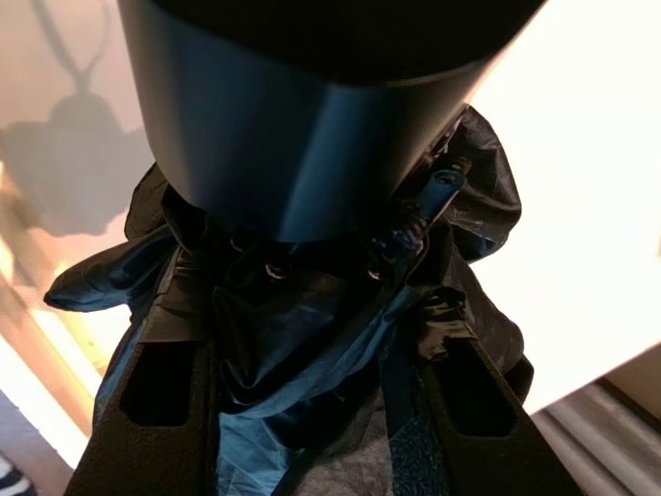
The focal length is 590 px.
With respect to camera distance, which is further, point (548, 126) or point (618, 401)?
point (618, 401)

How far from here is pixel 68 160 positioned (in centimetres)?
36.9

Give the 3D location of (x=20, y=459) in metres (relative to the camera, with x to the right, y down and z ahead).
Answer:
(-0.459, 0.314, 0.801)

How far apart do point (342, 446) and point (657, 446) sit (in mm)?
720

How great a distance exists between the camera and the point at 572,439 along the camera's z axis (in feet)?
2.448

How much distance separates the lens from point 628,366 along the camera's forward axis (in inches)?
29.04

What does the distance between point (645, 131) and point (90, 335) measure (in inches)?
15.28

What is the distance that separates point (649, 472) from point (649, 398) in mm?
86

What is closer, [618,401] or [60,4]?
[60,4]

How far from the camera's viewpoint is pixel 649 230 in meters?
0.472

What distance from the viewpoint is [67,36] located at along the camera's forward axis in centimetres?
33.5

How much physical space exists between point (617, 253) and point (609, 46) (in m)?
0.170

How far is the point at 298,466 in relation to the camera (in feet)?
0.404

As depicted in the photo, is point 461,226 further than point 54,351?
No

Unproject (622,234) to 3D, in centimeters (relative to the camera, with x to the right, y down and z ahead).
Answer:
(20.7, -0.8, 46.0)

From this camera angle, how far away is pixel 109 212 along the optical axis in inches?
15.68

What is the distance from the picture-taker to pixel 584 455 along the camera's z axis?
72.6 centimetres

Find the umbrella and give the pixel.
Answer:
(286, 114)
